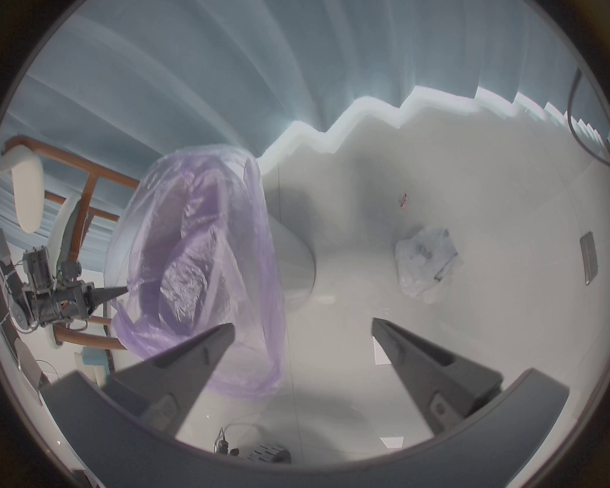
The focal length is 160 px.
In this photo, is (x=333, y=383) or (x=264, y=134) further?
(x=264, y=134)

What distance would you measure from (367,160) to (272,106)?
28.7 cm

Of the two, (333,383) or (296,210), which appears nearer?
(333,383)

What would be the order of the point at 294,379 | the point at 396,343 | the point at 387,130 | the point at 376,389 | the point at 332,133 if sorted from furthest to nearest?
the point at 332,133
the point at 387,130
the point at 294,379
the point at 376,389
the point at 396,343

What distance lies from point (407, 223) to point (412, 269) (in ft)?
0.329

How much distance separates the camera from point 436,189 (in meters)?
0.269

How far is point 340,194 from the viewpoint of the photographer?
13.85 inches

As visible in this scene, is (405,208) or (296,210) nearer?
(405,208)

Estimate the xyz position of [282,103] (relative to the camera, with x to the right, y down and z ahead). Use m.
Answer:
(-0.057, -0.383, 0.360)

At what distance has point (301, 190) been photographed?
39.9cm

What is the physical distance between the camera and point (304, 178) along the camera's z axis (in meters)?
0.406

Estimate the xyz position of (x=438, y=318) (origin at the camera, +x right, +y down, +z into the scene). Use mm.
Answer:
(229, 126, 217)

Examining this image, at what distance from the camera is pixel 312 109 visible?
31.2 cm

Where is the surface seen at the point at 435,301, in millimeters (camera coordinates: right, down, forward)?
(222, 97, 225)

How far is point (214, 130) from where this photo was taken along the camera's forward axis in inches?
14.48

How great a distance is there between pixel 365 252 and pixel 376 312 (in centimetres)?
11.2

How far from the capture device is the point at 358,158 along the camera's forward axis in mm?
357

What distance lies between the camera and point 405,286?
23.7cm

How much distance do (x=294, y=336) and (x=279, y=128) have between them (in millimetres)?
539

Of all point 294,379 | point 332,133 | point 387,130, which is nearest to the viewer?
point 294,379

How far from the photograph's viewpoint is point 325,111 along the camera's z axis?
0.318m

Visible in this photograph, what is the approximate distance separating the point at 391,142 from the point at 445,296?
0.356m

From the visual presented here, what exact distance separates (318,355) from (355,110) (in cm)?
63.0
